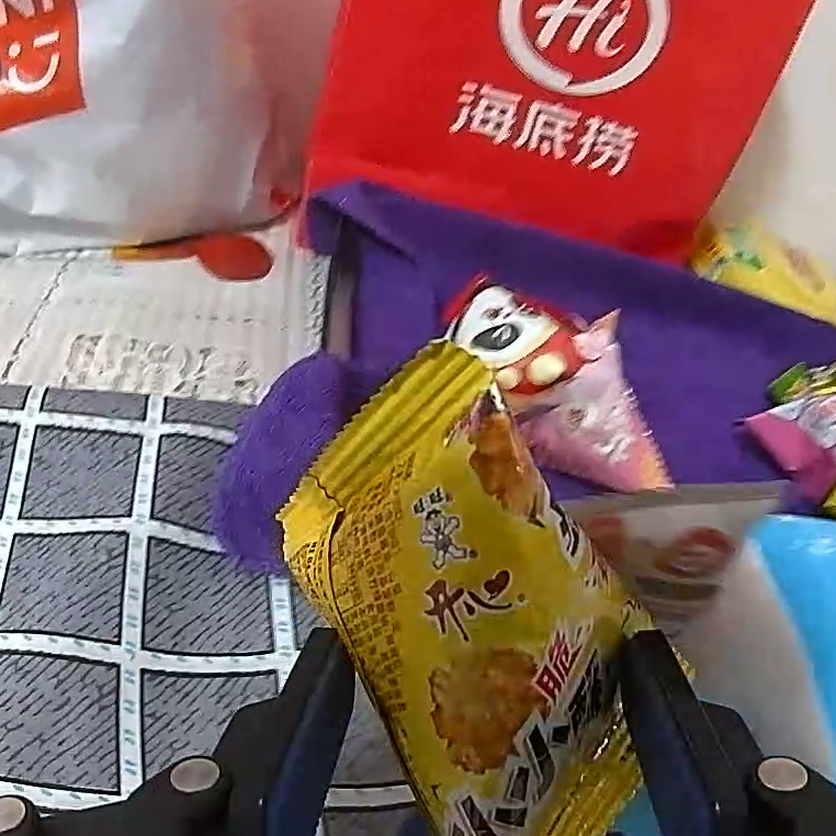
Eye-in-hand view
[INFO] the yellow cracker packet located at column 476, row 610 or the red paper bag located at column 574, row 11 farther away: red paper bag
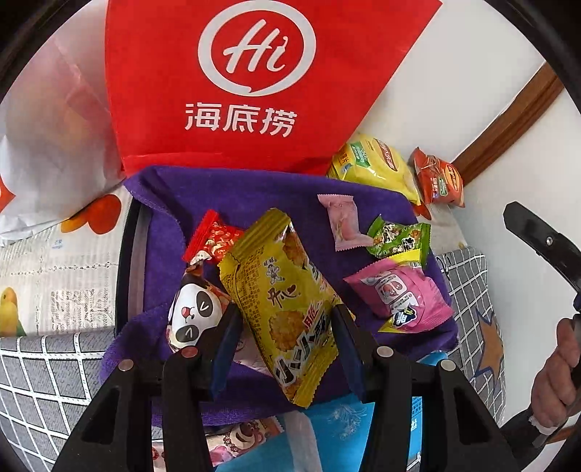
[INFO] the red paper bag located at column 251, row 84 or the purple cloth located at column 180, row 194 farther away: purple cloth
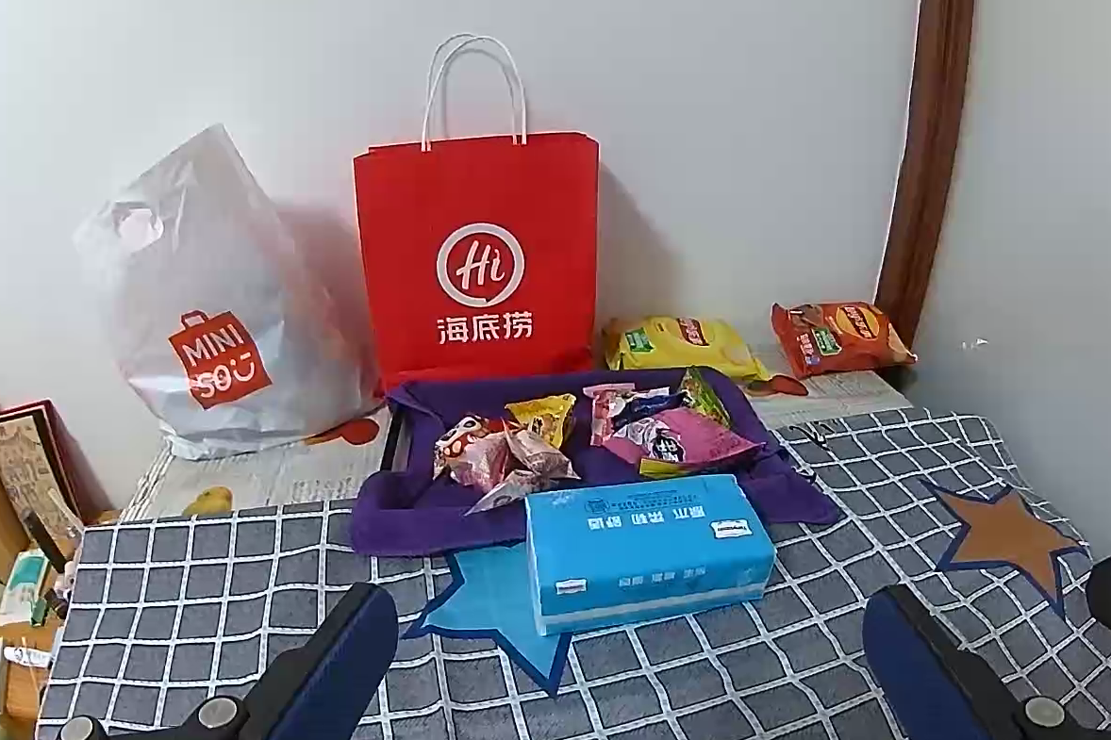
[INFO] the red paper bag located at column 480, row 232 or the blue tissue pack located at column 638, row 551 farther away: red paper bag
